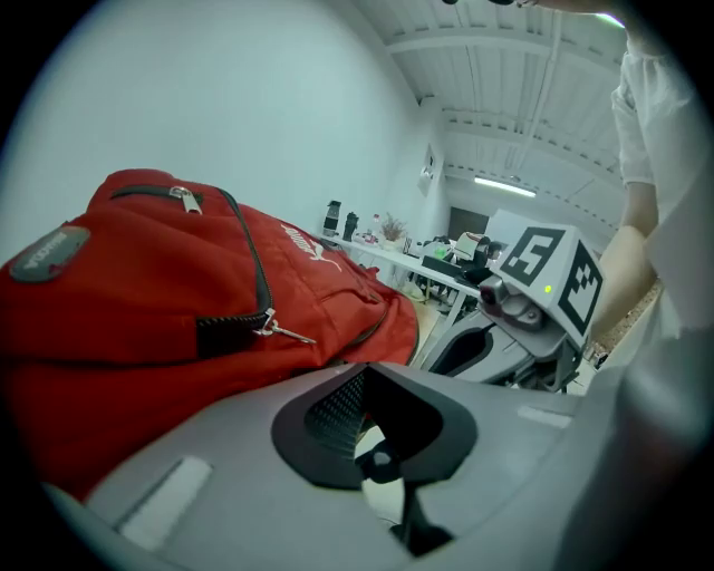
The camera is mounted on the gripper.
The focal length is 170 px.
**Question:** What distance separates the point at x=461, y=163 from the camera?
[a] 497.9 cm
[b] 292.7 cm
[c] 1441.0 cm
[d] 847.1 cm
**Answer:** [b] 292.7 cm

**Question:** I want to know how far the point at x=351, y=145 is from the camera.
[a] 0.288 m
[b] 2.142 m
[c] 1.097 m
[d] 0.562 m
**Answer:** [c] 1.097 m

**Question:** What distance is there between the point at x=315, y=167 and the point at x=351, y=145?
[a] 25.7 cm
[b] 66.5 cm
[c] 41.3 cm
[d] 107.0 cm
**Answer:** [c] 41.3 cm

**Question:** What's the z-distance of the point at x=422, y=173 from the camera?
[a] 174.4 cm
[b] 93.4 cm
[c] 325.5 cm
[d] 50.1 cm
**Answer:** [a] 174.4 cm

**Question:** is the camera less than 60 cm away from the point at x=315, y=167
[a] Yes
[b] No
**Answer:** [b] No

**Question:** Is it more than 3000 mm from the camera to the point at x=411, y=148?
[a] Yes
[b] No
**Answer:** [b] No

